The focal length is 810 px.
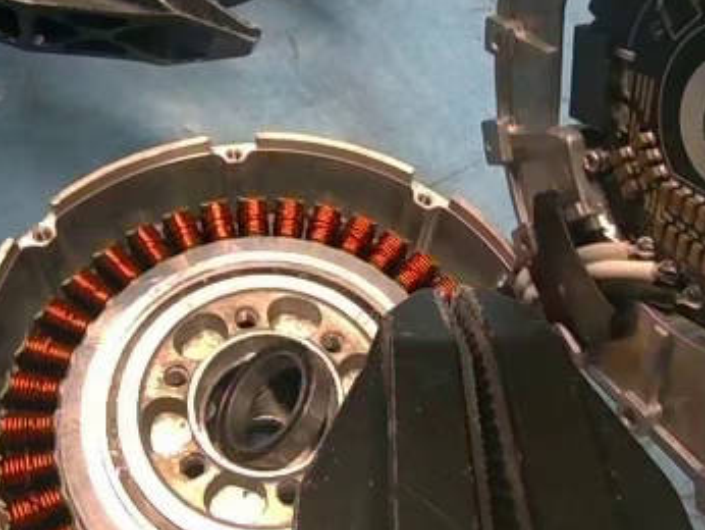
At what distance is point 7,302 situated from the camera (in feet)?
0.425

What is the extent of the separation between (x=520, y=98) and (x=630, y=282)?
0.035 metres

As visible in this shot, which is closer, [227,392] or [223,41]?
[227,392]

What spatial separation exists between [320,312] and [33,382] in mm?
46

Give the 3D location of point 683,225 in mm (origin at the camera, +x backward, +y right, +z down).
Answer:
(-105, 43, -5)

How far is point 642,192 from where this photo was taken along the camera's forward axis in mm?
111

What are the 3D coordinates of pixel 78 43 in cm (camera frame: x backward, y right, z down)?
(-14.6, -5.0, -4.0)

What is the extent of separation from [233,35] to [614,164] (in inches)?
2.90

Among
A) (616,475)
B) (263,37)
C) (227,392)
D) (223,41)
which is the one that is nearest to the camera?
(616,475)

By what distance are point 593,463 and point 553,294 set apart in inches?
2.43

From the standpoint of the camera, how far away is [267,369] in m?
0.131

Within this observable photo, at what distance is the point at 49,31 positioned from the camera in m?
0.142

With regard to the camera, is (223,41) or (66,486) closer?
(66,486)

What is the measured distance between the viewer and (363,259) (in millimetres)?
144

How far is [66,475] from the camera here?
118 mm

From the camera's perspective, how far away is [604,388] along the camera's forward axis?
0.400 ft

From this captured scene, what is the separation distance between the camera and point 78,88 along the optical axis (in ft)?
0.612

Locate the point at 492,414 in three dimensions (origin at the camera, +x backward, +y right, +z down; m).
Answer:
(-0.071, 0.012, 0.013)

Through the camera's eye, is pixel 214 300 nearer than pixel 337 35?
Yes

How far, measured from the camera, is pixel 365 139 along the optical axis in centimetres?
18.7

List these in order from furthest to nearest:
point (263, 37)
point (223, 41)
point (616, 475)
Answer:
1. point (263, 37)
2. point (223, 41)
3. point (616, 475)

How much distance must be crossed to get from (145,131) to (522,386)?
131mm
